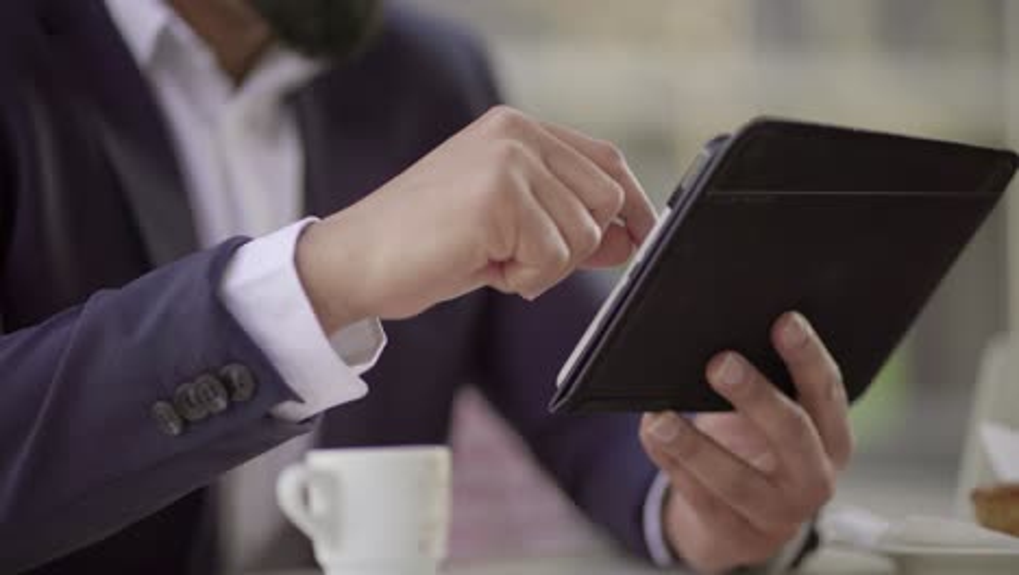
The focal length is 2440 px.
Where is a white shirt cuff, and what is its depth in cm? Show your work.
Position in the image: (297, 327)
Edge pixels: (242, 247), (347, 401)
Span in the image = √((347 − 242)² + (401 − 247)²) = 186 px
True span ≈ 8.5 cm
Depth = focal length × true span ÷ span in the image = 2440 × 8.5 ÷ 186 = 111.5 cm
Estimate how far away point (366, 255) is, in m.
1.097
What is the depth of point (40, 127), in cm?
153.8
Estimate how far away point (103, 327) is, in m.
1.140
